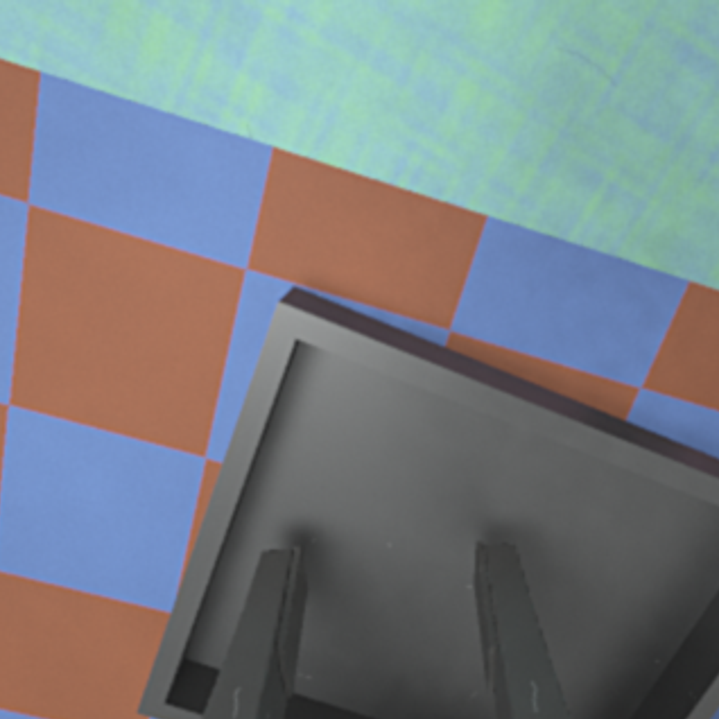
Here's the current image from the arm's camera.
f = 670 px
Euclidean distance to the tray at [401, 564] from fingertips: 1 centimetre
L/R offset from the gripper to the point at [21, 1]: 6 centimetres left
gripper advance to level with the point at [21, 1]: 3 centimetres
